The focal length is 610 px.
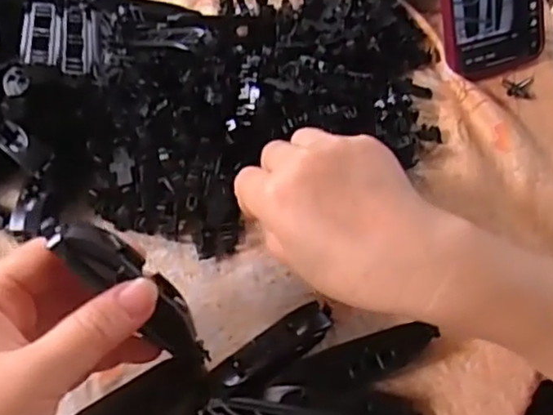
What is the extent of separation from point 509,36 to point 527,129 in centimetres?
7.0

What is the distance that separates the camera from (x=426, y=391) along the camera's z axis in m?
0.301

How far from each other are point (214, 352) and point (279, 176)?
3.81 inches

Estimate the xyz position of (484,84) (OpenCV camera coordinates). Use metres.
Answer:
(0.146, -0.086, 0.414)

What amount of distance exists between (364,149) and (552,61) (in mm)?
221

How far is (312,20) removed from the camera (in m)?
0.431

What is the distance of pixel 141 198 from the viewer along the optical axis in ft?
1.137

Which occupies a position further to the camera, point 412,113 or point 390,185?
point 412,113

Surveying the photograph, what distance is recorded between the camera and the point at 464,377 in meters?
0.306

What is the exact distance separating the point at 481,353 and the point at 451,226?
0.086 meters

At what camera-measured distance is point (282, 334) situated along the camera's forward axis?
29.7 centimetres

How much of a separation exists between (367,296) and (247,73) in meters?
0.165

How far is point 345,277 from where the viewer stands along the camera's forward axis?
267 millimetres

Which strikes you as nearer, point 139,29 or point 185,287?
point 185,287

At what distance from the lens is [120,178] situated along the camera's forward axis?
346 mm

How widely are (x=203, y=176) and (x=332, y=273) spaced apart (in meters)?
0.113

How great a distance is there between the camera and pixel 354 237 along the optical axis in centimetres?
26.7

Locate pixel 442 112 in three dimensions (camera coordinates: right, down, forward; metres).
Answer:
(0.112, -0.064, 0.400)

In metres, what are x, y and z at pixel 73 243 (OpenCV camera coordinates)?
(-0.078, 0.014, 0.242)

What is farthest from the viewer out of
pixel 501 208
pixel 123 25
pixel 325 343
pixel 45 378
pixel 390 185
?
pixel 123 25

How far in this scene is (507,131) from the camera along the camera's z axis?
383 mm

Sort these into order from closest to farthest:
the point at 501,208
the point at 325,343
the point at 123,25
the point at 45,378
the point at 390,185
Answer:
1. the point at 45,378
2. the point at 390,185
3. the point at 325,343
4. the point at 501,208
5. the point at 123,25

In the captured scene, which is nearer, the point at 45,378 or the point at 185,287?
the point at 45,378
